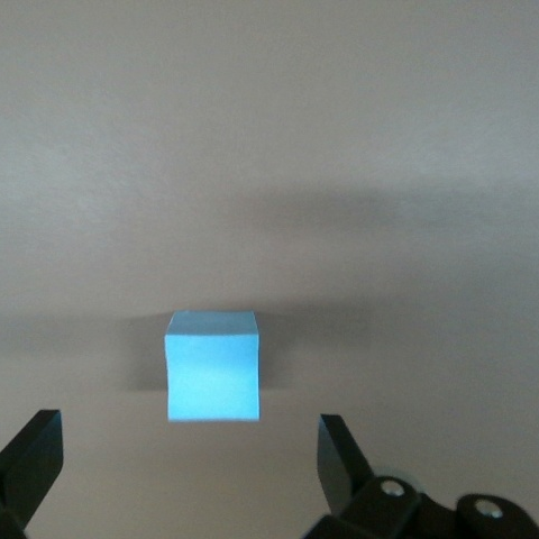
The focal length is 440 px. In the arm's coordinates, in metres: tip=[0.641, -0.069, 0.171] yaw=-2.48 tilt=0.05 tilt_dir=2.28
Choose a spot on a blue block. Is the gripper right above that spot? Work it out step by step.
Blue block: at (211, 367)
Going straight down, the gripper lands at: (201, 346)
Error right in the picture ≈ 0.005 m
Error up in the picture ≈ -0.014 m
Picture right, in the arm's axes = (cos(yaw), sin(yaw)) = (cos(-2.48), sin(-2.48)) = (-0.789, -0.614)
Picture up, in the arm's axes = (-sin(yaw), cos(yaw)) = (0.614, -0.789)
Move = error right × picture right + error up × picture up = 0.005 × (-0.789, -0.614) + (-0.014) × (0.614, -0.789) = (-0.013, 0.008) m
Target = tip + move = (0.641, -0.069) + (-0.013, 0.008) = (0.628, -0.061) m
Distance to move = √((-0.013)² + 0.008²) = 0.015 m
Lined up (within 0.02 m)? 0.015 < 0.02, so yes
